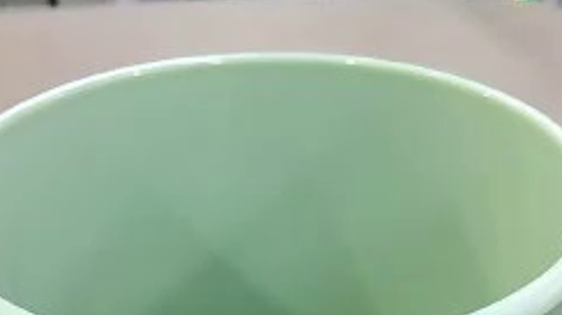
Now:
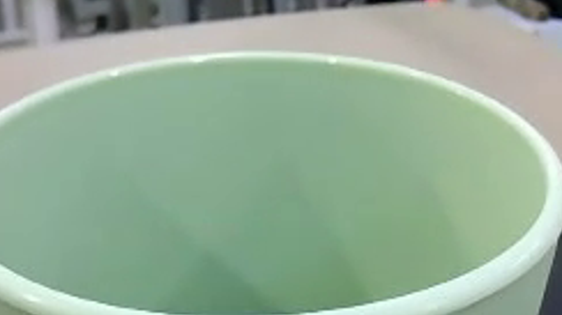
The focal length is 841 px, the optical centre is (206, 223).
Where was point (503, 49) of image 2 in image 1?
out of view
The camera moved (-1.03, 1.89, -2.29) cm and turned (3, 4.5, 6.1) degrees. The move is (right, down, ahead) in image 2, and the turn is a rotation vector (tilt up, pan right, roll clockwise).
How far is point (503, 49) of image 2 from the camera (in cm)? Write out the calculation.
In image 1: out of view, so can't triangulate
Depth by eye: about 65.4 cm
